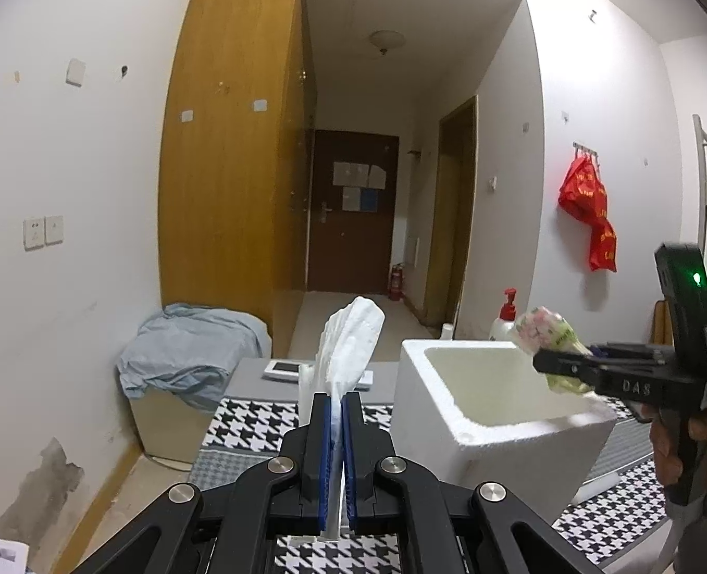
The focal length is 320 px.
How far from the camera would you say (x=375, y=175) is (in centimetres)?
383.1

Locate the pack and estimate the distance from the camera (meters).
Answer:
[546, 327], 0.219 meters

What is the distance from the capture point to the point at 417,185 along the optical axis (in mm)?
3501

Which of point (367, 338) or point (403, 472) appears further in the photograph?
point (367, 338)

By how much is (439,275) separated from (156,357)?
99.72 inches

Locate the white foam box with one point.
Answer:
(499, 425)

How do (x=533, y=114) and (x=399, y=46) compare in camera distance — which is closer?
(x=533, y=114)

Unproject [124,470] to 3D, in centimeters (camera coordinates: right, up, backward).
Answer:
(-95.5, -74.2, -91.8)

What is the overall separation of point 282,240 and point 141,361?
1005 millimetres

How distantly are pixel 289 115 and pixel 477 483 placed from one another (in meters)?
1.757

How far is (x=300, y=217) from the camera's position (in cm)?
290.1

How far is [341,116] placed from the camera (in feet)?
11.899

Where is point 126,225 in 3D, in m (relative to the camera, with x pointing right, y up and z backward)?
(-0.919, 0.277, -1.060)

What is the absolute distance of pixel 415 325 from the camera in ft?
10.356

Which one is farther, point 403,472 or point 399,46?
point 399,46

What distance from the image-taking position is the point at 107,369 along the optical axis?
3.052ft

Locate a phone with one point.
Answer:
(283, 369)

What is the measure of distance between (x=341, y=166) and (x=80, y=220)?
3.347m

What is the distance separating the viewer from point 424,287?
124.01 inches

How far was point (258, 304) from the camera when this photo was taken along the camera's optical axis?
1.488 metres

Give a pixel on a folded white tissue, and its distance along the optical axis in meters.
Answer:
(350, 344), 0.142 meters
